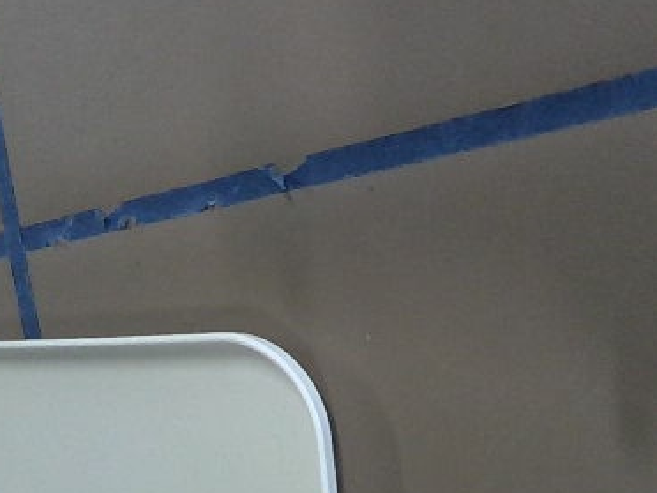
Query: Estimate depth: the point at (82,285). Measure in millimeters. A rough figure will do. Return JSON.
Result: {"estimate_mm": 311}
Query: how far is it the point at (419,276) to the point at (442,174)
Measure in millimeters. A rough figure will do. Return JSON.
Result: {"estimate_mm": 31}
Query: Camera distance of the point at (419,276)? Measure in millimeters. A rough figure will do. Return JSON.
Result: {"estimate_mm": 240}
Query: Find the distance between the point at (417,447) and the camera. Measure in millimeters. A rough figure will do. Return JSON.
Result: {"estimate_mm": 245}
